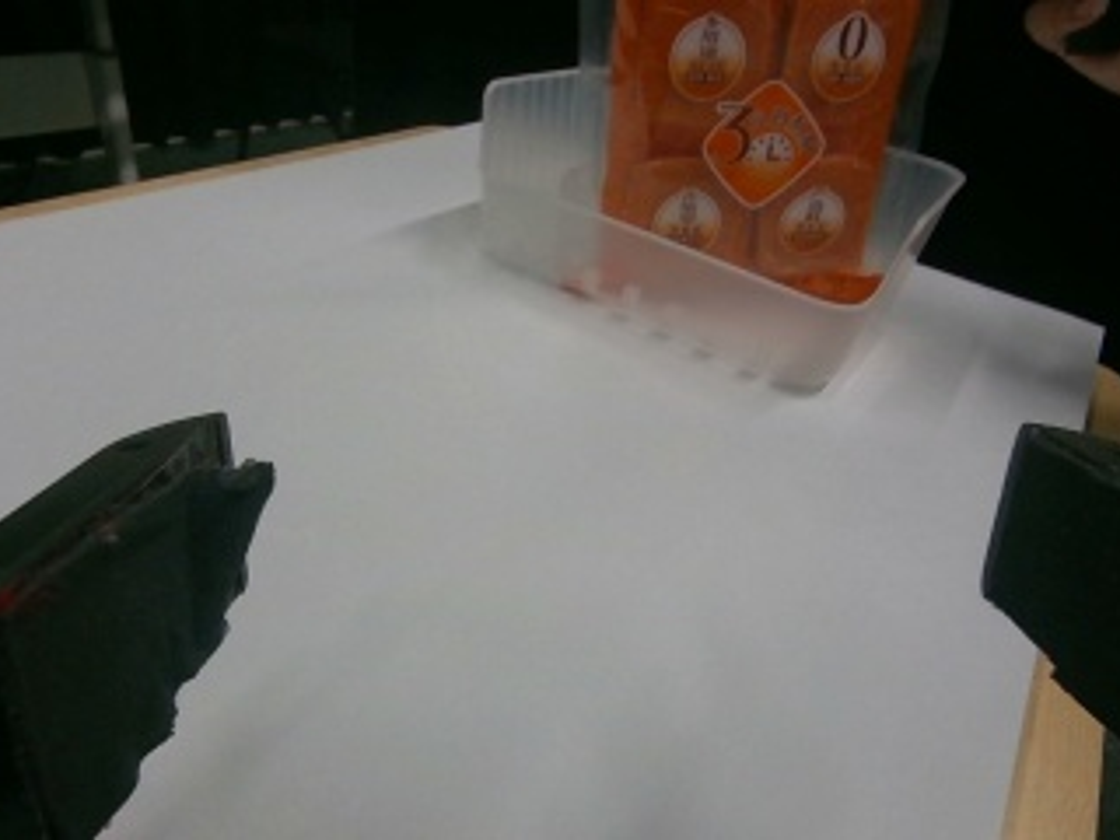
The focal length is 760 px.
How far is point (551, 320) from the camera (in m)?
0.397
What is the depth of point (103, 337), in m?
0.328
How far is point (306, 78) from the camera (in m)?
2.566
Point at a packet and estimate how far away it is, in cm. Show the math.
Position in the image: (757, 82)
Opposite edges: (611, 136), (884, 152)
Size in the image = sqrt((884 - 611)^2 + (152 - 136)^2) = 273 px
Physical size ≈ 13.3 cm
Distance = focal length * physical size / size in the image = 760 * 13.3 / 273 = 37.0 cm
